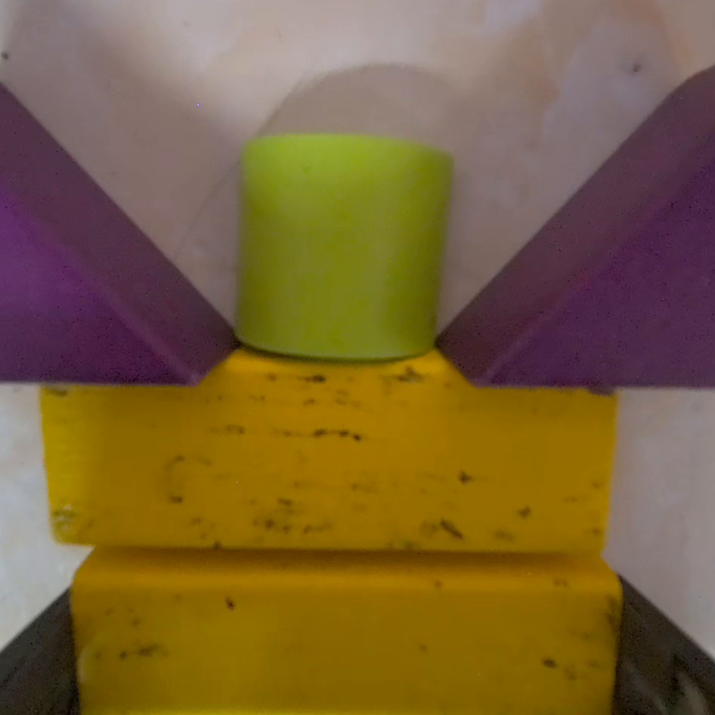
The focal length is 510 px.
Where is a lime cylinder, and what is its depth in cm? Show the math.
Position in the image: (344, 200)
Endpoints: (240, 243), (443, 251)
Apparent size = sqrt((443 - 240)^2 + (251 - 243)^2) = 203 px
Real size: about 3.1 cm
Distance from the camera = focal length * real size / apparent size = 510 * 3.1 / 203 = 7.8 cm
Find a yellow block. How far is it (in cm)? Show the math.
Position in the image: (228, 645)
Endpoints: (76, 642), (616, 650)
Apparent size = sqrt((616 - 76)^2 + (650 - 642)^2) = 540 px
Real size: about 8.6 cm
Distance from the camera = focal length * real size / apparent size = 510 * 8.6 / 540 = 8.1 cm
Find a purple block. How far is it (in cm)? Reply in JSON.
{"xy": [661, 286], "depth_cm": 6.2}
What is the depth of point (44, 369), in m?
0.066
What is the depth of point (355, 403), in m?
0.077
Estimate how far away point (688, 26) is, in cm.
8.6
